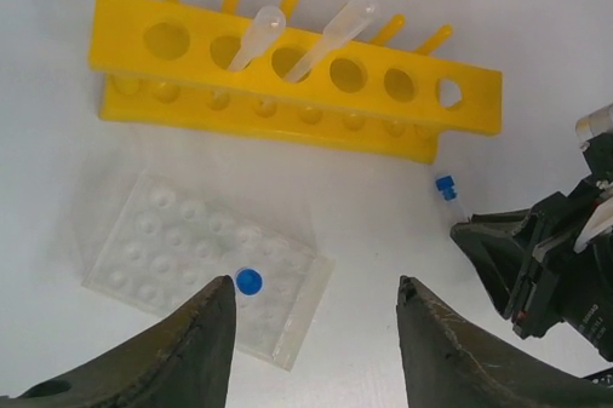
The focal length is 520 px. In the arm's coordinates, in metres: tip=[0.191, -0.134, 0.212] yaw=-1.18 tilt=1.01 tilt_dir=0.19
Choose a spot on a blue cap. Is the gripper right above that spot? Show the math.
Blue cap: pixel (248, 277)
Going straight down, the gripper lands at: (226, 281)
Gap right in the picture ≈ 0.001 m
Gap up in the picture ≈ 0.003 m
Picture right, in the arm's axes = (cos(yaw), sin(yaw)) = (cos(-1.18), sin(-1.18)) = (0.381, -0.925)
Picture up, in the arm's axes = (-sin(yaw), cos(yaw)) = (0.925, 0.381)
Move = gap right * picture right + gap up * picture up = 0.001 * (0.381, -0.925) + 0.003 * (0.925, 0.381) = (0.003, 0.000) m
Goal = tip + move = (0.191, -0.134) + (0.003, 0.000) = (0.194, -0.134) m
Distance to move = sqrt(0.003^2 + 0.000^2) = 0.003 m
Lined up (within 0.02 m)? 0.003 < 0.02, so yes
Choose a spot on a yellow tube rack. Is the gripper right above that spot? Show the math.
Yellow tube rack: pixel (362, 105)
Going straight down, the gripper lands at: (226, 281)
Gap right in the picture ≈ 0.062 m
Gap up in the picture ≈ 0.096 m
Picture right, in the arm's axes = (cos(yaw), sin(yaw)) = (cos(-1.18), sin(-1.18)) = (0.381, -0.925)
Picture up, in the arm's axes = (-sin(yaw), cos(yaw)) = (0.925, 0.381)
Move = gap right * picture right + gap up * picture up = 0.062 * (0.381, -0.925) + 0.096 * (0.925, 0.381) = (0.112, -0.021) m
Goal = tip + move = (0.191, -0.134) + (0.112, -0.021) = (0.303, -0.155) m
Distance to move = sqrt(0.112^2 + (-0.021)^2) = 0.114 m
Lined up (within 0.02 m)? 0.114 >= 0.02, so no
